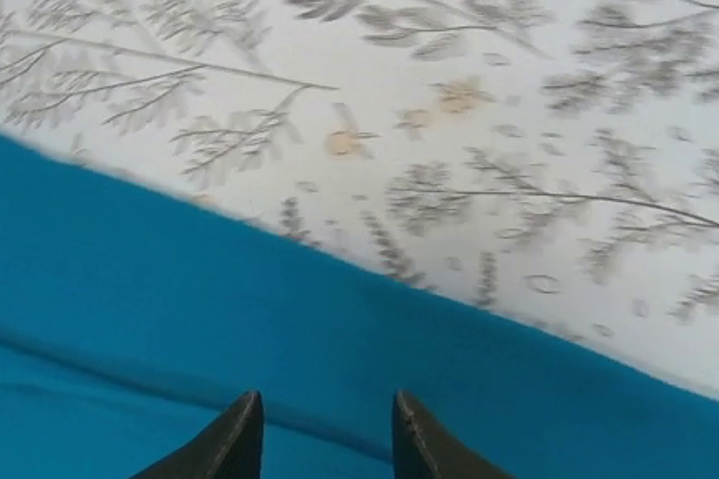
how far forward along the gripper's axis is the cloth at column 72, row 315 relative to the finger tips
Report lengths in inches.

3 in ahead.

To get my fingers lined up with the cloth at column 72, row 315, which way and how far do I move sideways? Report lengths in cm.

It comes to 10 cm left.

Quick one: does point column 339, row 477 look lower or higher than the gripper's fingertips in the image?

In the image, point column 339, row 477 appears lower than the gripper's fingertips.

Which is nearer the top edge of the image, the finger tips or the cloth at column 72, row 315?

The cloth at column 72, row 315 is nearer the top of the image than the finger tips.

